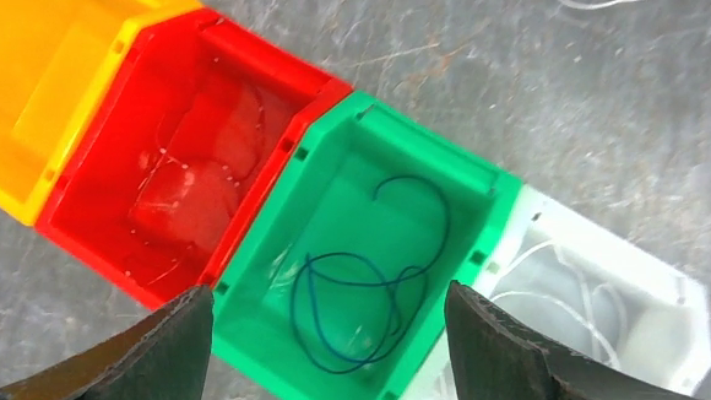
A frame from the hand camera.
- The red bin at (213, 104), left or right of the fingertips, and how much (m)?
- Left by 0.086 m.
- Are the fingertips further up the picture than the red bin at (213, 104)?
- No.
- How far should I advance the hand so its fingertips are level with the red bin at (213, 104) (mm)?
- Approximately 238 mm.
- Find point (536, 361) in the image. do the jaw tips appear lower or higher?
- Higher.
